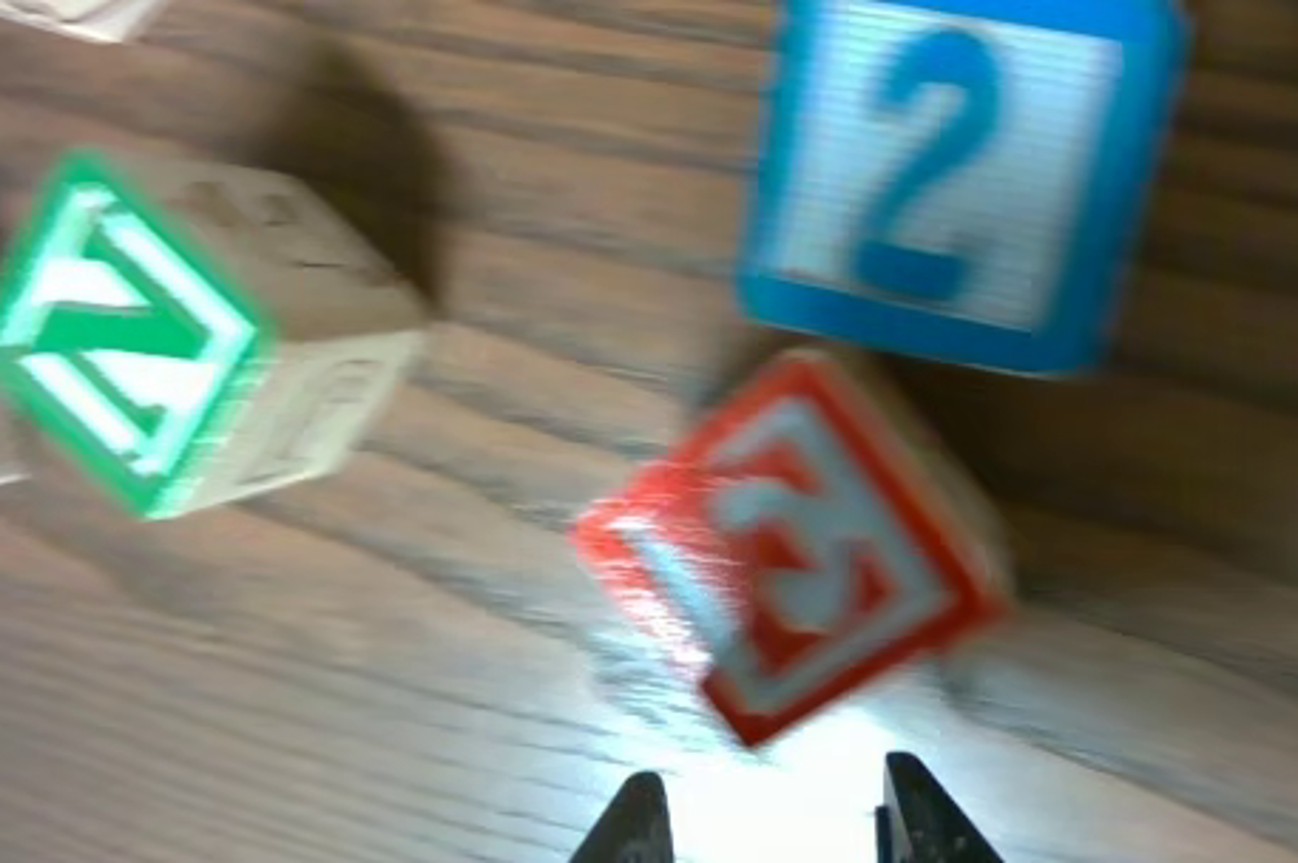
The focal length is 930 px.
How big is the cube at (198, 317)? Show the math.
Real size ≈ 4.2 cm
Edge pixels: (72, 454), (311, 195)
Apparent size = √((311 - 72)² + (454 - 195)²) = 352 px
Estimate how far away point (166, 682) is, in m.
0.145
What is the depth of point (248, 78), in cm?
12.0
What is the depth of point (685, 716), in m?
0.125
